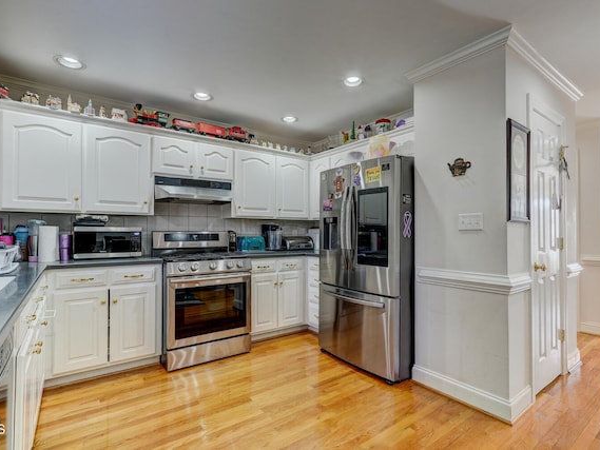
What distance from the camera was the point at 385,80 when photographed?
110 inches

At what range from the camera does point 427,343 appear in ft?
8.31

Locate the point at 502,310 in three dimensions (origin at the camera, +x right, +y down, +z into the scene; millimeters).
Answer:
(1289, 544, 2094)

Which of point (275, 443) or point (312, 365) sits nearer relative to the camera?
point (275, 443)

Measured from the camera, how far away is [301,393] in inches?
96.0

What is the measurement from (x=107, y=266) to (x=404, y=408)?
8.05 feet

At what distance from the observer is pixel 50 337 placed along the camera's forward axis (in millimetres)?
2444

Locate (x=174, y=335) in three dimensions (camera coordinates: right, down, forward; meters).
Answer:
(-1.08, 0.95, 2.89)

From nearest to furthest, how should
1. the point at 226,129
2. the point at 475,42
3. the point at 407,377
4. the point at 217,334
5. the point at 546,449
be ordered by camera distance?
the point at 546,449
the point at 475,42
the point at 407,377
the point at 217,334
the point at 226,129

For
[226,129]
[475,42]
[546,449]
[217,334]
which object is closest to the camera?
[546,449]

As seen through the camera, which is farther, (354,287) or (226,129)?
(226,129)

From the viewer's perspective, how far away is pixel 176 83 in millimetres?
2893

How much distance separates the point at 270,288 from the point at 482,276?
2.09 metres

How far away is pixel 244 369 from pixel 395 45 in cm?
279

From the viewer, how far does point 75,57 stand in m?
2.47

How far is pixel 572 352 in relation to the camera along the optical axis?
2.84 meters

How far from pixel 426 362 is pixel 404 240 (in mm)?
942

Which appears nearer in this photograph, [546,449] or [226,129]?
[546,449]

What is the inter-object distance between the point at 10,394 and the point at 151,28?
2.04m

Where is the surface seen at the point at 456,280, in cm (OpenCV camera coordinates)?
(110, 39, 232)

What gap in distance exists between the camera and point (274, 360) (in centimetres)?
304

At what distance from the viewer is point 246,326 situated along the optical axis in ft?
10.7

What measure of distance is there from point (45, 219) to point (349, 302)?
9.12ft
